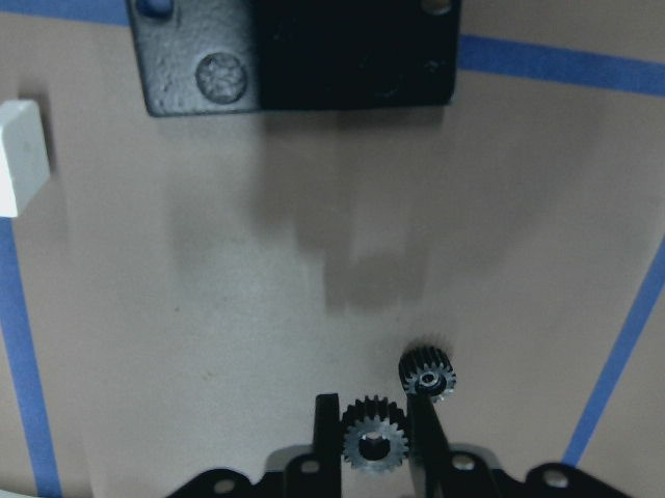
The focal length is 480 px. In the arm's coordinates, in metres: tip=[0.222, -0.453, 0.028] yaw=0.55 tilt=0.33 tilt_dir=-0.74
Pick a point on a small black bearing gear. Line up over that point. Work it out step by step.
Small black bearing gear: pixel (373, 446)
Spot straight below the gripper: (372, 423)
Gap right in the image ≈ -0.002 m
Gap up in the image ≈ 0.001 m
Image right, in the arm's axes = (cos(yaw), sin(yaw)) = (cos(0.55), sin(0.55)) = (0.853, 0.523)
Image up, in the arm's axes = (-sin(yaw), cos(yaw)) = (-0.523, 0.853)
Move = gap right * image right + gap up * image up = -0.002 * (0.853, 0.523) + 0.001 * (-0.523, 0.853) = (-0.002, 0.000) m
Target = tip + move = (0.222, -0.453) + (-0.002, 0.000) = (0.220, -0.453) m
Length of the move = sqrt((-0.002)^2 + 0.000^2) = 0.002 m
Already lined up (within 0.02 m)? 0.002 < 0.02, so yes
